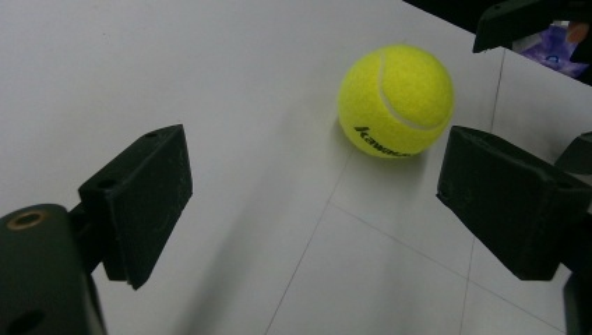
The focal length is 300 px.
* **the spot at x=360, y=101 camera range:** 16 centimeters
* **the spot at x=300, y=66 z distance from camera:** 23 centimeters
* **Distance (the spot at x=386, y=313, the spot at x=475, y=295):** 6 centimeters
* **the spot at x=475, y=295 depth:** 17 centimeters
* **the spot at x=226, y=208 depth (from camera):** 17 centimeters
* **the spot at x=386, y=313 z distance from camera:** 16 centimeters
